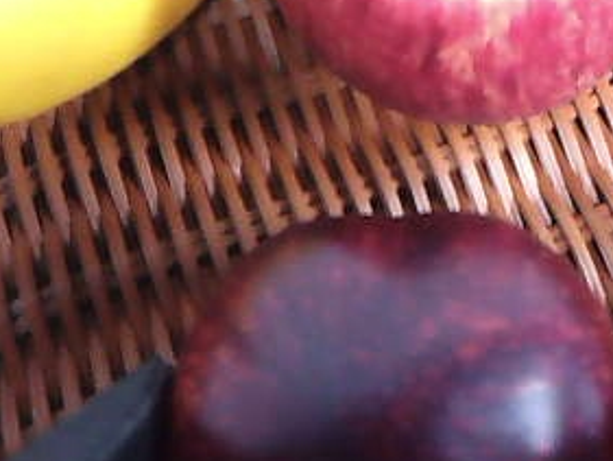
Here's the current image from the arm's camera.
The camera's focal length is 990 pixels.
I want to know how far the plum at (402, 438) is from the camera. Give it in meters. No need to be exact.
The camera is 0.10 meters from the plum at (402, 438).
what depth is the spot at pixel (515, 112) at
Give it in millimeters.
143 millimeters.
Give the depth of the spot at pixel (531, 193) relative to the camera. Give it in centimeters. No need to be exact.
Roughly 18 centimeters.
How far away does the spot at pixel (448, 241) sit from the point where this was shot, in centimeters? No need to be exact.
12 centimeters, roughly.
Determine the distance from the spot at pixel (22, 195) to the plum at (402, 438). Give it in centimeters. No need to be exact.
Around 10 centimeters.
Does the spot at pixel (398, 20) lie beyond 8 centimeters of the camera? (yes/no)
Yes.
